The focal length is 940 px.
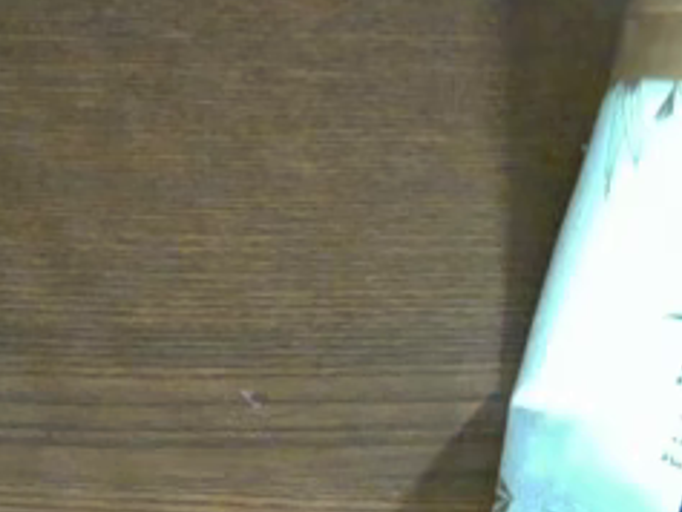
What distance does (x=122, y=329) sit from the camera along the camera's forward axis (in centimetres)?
26.7

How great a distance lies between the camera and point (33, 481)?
26.5 centimetres

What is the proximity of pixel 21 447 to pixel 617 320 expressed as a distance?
0.166 metres

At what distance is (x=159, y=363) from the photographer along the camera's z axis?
268mm

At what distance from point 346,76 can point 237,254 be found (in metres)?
0.061

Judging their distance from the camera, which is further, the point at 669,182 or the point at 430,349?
the point at 430,349

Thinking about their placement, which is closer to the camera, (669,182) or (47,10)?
(669,182)

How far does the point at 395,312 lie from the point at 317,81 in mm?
70

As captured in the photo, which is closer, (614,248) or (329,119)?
(614,248)

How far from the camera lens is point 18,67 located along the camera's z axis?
0.265 meters

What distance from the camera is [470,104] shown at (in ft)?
0.902

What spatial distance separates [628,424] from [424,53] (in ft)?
0.375

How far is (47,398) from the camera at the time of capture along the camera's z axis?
26.5 cm

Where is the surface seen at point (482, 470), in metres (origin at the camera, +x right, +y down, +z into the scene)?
(0.038, 0.059, 0.275)

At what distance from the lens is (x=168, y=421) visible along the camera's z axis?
0.879 ft

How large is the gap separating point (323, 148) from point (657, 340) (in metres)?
0.101

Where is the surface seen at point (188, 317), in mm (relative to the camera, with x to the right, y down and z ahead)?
(-44, 18, 268)

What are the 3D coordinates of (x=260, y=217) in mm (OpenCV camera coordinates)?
(-24, -11, 270)

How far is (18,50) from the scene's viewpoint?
26.5 cm

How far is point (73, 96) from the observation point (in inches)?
10.47

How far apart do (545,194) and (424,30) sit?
59mm
